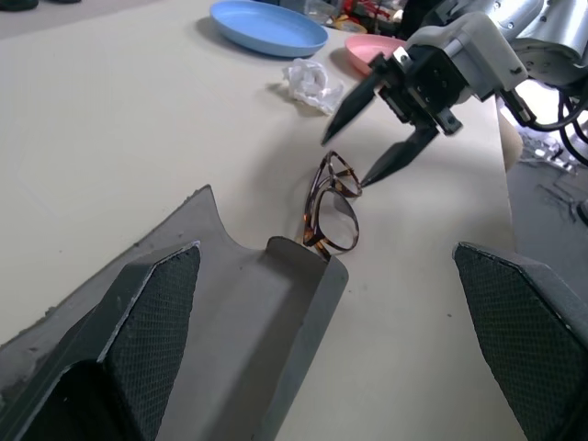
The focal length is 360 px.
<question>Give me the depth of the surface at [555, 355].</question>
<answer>63 mm from the camera.</answer>
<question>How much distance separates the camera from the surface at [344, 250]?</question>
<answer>The surface at [344, 250] sits about 273 mm away.</answer>
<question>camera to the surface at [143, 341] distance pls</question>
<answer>Approximately 67 mm.</answer>
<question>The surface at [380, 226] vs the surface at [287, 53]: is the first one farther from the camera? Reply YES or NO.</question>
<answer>NO</answer>
